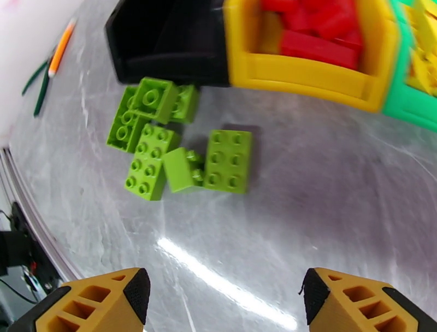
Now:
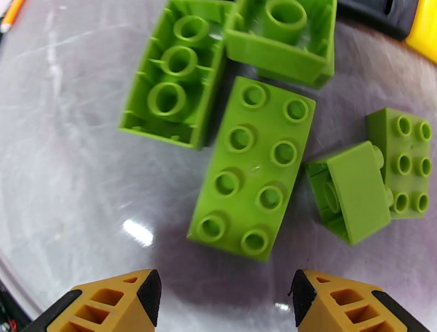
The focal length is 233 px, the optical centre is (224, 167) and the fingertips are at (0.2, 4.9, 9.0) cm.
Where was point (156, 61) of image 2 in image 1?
[120, 117]
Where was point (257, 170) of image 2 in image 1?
[145, 160]
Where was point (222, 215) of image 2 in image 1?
[132, 178]
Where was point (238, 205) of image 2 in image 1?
[138, 173]
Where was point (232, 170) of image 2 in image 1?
[137, 160]
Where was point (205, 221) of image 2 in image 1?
[127, 180]
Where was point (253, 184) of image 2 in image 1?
[144, 165]
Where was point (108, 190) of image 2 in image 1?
[104, 172]
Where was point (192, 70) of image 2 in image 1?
[130, 121]
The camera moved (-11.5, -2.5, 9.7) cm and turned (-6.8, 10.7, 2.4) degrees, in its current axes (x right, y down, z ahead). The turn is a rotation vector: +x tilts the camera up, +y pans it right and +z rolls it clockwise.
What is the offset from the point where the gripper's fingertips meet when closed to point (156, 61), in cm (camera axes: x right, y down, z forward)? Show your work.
Match in image 1: (120, 117)
Lens distortion: too large to triangulate
Depth ≈ 8.1 cm
Right of the camera ≈ -2.6 cm
Down from the camera ≈ -4.1 cm
Offset = (right, down, depth) - fingertips = (-2.6, -4.1, 8.1) - (0.2, 4.9, 9.0) = (-2.8, -9.0, -0.9) cm
If I closed now, would that point be between the fingertips? no
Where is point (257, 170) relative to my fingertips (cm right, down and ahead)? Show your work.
Match in image 1: (145, 160)
Lens distortion: small
Corrected for the turn = (145, 160) rotated by (6.8, -10.7, -2.4) degrees = (90, 135)
Shift in x = 90 - 257 = -167 px
Pixels from centre = 90 - 224 = -134 px
Depth = (focal length · move right - pixels from centre · move ahead) / shift = (233 · (-11.5) - (-134) · 9.7) / (-167) = (-2679.5 - (-1299.8)) / (-167) = -1379.7 / (-167) = 8.3 cm
Right of the camera = (x - centre x) · depth / focal length = (257 - 224) · 8.3 / 233 = 1.2 cm
Down from the camera = (y - centre y) · depth / focal length = (170 - 167) · 8.3 / 233 = 0.1 cm
Offset = (right, down, depth) - fingertips = (1.2, 0.1, 8.3) - (0.2, 4.9, 9.0) = (1.0, -4.8, -0.7) cm
If I closed now, would that point be between the fingertips? no
